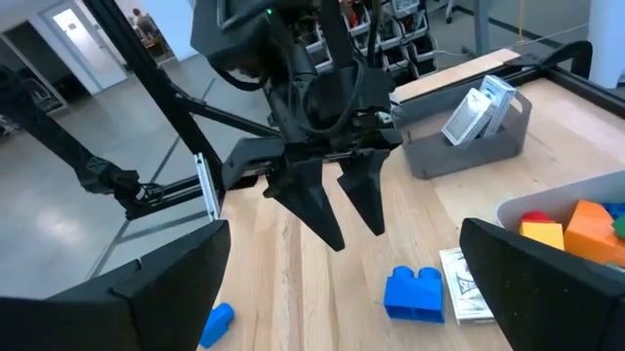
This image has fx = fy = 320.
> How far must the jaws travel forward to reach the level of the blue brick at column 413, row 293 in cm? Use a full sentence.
Depth-wise, along the approach, the blue brick at column 413, row 293 lies in front of the fingers by 19.8 cm.
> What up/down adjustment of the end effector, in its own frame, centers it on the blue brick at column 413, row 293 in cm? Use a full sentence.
In end-effector coordinates, the vertical delta from the gripper's pointing axis to the blue brick at column 413, row 293 is 19.8 cm down.
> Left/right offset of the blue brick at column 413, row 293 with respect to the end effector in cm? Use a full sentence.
The left/right displacement of the blue brick at column 413, row 293 relative to the tool tip is 10.4 cm right.
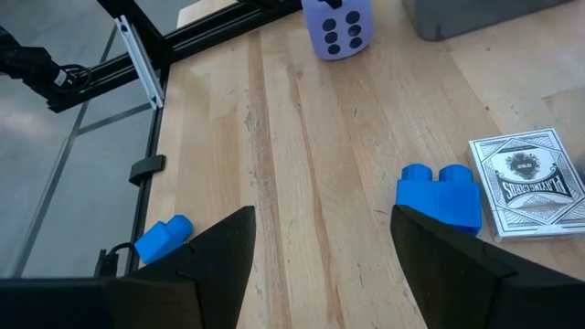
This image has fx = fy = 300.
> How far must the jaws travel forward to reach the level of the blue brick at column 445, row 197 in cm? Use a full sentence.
Depth-wise, along the approach, the blue brick at column 445, row 197 lies in front of the fingers by 12.1 cm.
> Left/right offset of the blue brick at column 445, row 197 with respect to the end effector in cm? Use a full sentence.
The left/right displacement of the blue brick at column 445, row 197 relative to the tool tip is 11.3 cm right.
